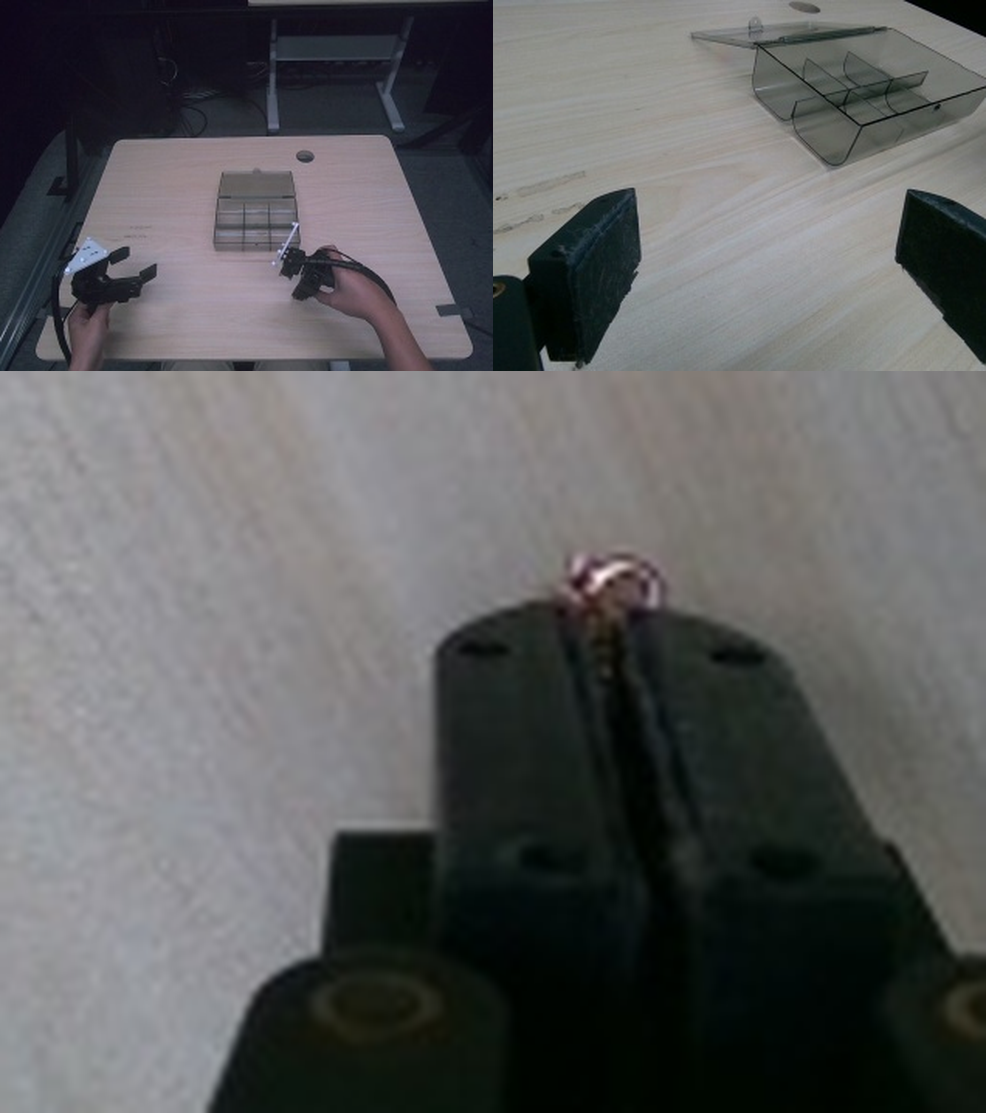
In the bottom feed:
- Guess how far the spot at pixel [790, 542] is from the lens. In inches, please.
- About 4.5 inches.
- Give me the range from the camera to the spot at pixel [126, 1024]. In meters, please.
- About 0.124 meters.
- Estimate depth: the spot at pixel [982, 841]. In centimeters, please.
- About 11.9 centimeters.
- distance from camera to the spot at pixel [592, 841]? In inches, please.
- About 3.1 inches.
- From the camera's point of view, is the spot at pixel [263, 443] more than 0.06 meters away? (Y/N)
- Y.
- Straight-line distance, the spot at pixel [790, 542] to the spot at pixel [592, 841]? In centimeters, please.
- About 4.5 centimeters.
